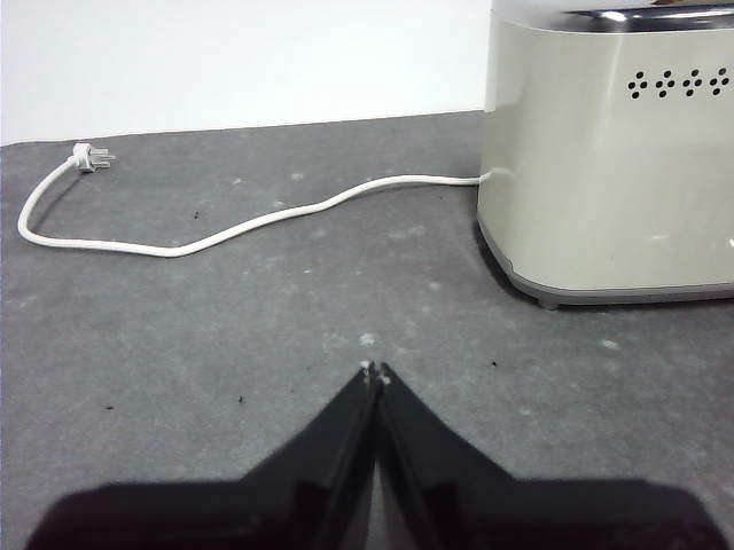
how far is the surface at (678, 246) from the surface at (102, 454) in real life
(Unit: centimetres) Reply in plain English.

As the crow flies, the surface at (102, 454) to the surface at (678, 246) is 33.6 cm.

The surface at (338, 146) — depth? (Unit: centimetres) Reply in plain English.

From the lens, the surface at (338, 146) is about 65.0 cm away.

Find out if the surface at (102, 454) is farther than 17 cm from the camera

Yes.

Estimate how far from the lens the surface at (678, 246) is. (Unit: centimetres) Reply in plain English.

From where the picture was taken, the surface at (678, 246) is about 30.6 cm away.

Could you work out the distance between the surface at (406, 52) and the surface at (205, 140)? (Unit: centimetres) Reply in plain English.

As the crow flies, the surface at (406, 52) to the surface at (205, 140) is 30.0 cm.

